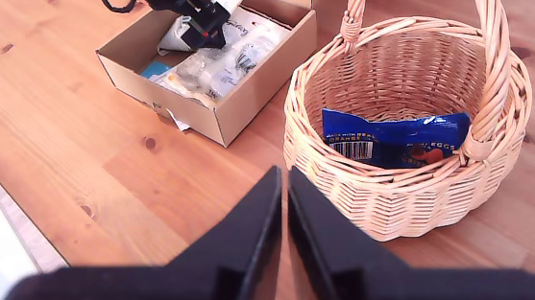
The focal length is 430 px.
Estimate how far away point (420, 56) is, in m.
0.460
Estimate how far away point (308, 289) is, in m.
0.094
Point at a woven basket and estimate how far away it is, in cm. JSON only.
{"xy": [401, 67], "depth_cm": 47.8}
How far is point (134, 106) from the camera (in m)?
0.565
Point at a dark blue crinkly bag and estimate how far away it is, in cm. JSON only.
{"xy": [417, 143], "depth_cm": 33.1}
